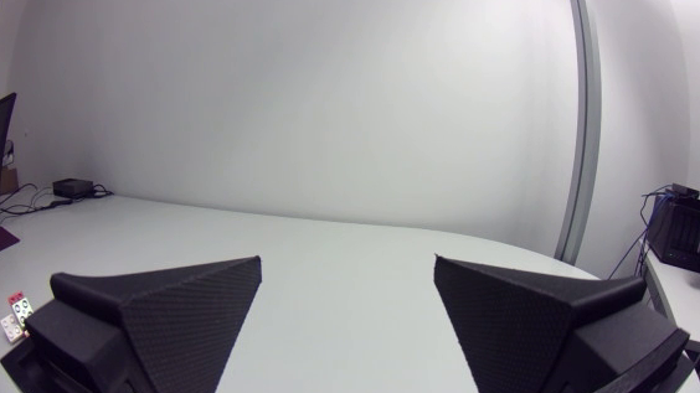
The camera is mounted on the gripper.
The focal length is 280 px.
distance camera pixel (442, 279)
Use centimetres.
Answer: 10.4 centimetres
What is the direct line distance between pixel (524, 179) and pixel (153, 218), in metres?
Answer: 1.118 metres
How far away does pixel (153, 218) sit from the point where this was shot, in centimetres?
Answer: 66.8 centimetres
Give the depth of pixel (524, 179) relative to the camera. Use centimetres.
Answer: 76.1 centimetres
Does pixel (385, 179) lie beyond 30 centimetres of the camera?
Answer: Yes
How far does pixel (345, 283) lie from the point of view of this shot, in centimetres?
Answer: 46.7 centimetres
